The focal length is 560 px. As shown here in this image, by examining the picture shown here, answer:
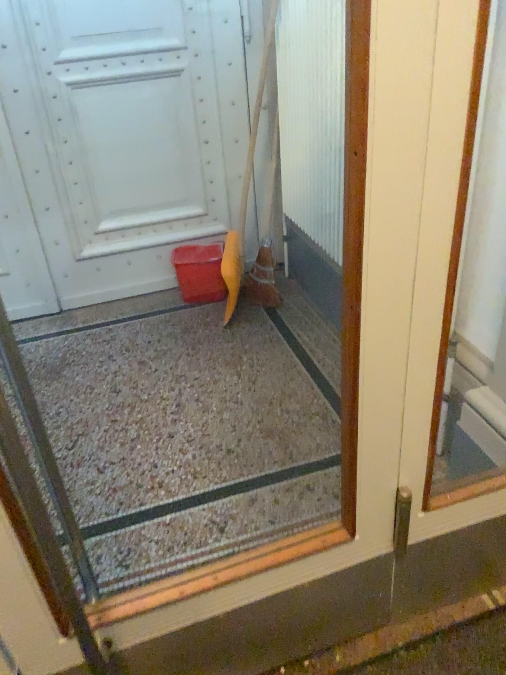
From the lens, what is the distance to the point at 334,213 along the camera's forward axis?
2.54 meters

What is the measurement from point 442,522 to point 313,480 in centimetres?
70

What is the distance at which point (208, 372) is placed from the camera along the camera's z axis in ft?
8.48

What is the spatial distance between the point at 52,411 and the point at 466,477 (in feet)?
5.41

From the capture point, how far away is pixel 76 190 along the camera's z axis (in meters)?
2.75

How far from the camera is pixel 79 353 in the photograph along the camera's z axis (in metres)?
2.80

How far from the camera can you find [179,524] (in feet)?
6.01

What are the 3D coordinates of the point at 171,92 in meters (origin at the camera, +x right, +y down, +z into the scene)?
(-0.41, -1.21, 2.86)

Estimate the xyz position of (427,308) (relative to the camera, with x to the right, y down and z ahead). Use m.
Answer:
(0.31, -0.04, 0.98)

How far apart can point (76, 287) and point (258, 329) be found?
1.02 meters

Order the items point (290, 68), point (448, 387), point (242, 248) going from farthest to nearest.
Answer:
point (242, 248) > point (290, 68) > point (448, 387)

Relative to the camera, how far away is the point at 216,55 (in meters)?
2.82

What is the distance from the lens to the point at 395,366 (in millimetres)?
1031

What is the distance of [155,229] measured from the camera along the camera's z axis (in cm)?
310

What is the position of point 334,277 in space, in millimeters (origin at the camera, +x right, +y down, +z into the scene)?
(393, -253, 2658)

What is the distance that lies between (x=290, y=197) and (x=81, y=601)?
2.07 m

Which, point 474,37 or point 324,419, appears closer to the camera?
point 474,37

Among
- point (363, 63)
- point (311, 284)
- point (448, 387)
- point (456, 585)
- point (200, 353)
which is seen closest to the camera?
point (363, 63)

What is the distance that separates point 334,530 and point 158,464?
3.24 ft

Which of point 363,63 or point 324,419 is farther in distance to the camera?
point 324,419

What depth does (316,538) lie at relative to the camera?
48.1 inches

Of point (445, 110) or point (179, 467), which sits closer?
point (445, 110)

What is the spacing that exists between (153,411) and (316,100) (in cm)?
149
